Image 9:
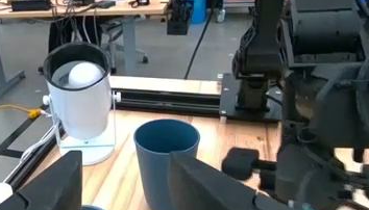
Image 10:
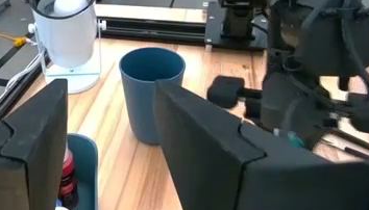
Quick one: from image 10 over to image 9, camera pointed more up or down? up
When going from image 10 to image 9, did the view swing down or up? up
